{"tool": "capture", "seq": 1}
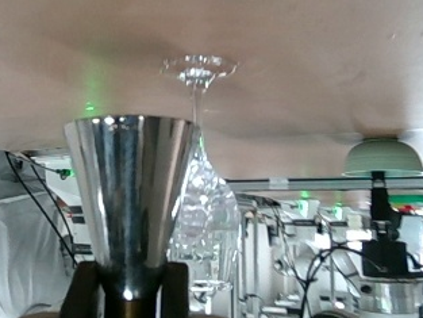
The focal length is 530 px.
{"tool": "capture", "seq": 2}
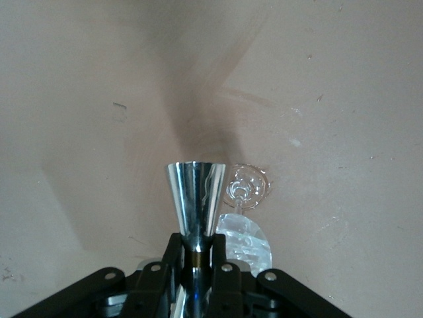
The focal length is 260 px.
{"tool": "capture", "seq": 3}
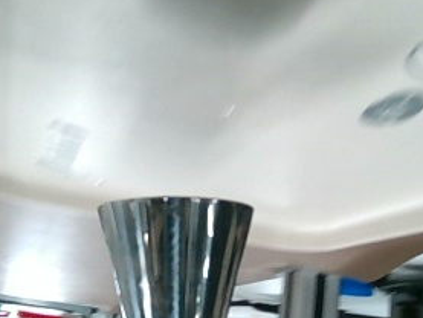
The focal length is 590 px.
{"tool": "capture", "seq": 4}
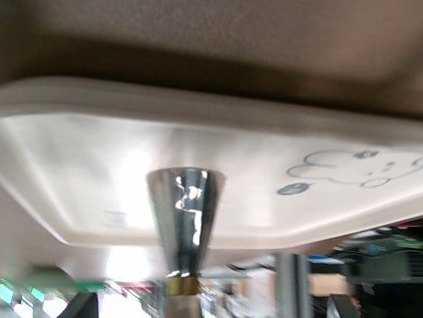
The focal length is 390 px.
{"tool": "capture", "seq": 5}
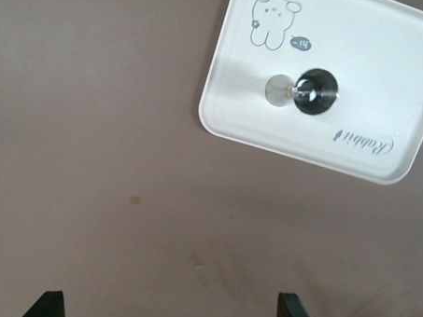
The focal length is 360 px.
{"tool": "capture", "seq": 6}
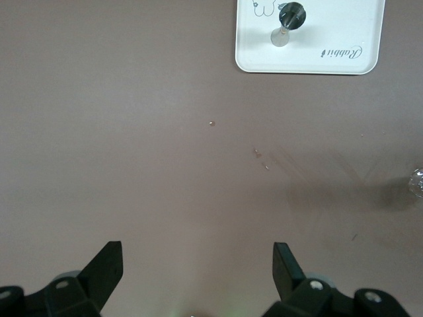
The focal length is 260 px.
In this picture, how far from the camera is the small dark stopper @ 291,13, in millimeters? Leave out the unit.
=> 449
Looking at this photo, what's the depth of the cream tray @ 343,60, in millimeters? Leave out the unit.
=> 563
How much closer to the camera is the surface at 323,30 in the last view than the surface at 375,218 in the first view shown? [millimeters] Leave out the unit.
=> 338
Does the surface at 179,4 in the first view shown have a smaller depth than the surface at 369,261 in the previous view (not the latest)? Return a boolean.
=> True
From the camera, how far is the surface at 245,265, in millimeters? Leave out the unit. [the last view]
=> 655
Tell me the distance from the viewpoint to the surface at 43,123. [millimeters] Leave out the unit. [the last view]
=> 630
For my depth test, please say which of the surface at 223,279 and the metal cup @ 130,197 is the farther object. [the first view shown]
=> surface at 223,279
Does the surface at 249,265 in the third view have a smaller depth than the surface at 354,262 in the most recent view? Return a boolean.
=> True
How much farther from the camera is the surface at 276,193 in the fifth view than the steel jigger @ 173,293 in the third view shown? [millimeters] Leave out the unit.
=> 376
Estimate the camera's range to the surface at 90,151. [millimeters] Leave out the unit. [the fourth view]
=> 161
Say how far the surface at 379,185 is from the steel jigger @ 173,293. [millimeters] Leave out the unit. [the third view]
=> 166
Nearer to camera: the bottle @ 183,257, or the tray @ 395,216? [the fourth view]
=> bottle
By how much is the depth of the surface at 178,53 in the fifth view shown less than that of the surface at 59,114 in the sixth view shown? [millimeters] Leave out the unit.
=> 163
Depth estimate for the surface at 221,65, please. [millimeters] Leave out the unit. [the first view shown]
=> 479
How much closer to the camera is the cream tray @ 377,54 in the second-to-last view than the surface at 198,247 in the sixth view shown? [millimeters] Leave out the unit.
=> 166
